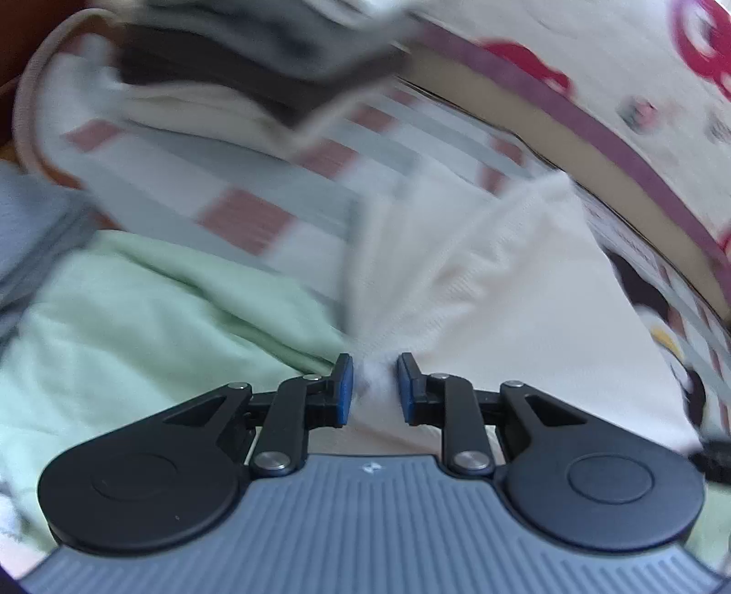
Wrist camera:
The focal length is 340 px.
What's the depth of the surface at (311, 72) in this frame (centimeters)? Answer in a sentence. The surface at (311, 72) lies at roughly 22 cm from the camera.
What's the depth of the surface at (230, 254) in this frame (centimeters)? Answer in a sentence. The surface at (230, 254) lies at roughly 23 cm from the camera.
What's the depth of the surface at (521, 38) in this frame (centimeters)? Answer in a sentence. The surface at (521, 38) lies at roughly 42 cm from the camera.
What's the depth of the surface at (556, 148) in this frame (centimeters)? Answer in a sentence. The surface at (556, 148) lies at roughly 54 cm from the camera.
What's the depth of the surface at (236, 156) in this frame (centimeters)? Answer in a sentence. The surface at (236, 156) lies at roughly 30 cm from the camera.
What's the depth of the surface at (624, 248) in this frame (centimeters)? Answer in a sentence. The surface at (624, 248) lies at roughly 47 cm from the camera.
